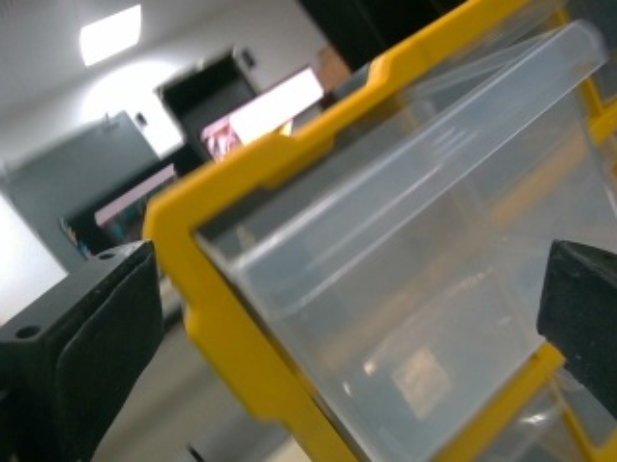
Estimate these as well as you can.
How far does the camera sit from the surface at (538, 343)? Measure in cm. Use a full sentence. From the lens, the surface at (538, 343) is about 25.2cm away.
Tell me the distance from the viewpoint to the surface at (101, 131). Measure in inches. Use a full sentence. The surface at (101, 131) lies at roughly 134.3in from the camera.
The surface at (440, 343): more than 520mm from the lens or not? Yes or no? No.
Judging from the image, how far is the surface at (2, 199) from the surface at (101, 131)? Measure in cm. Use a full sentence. The straight-line distance between the surface at (2, 199) and the surface at (101, 131) is 90.1cm.
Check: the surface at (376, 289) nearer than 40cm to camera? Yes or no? Yes.
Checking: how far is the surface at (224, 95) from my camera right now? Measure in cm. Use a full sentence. The distance from the camera to the surface at (224, 95) is 324.0cm.
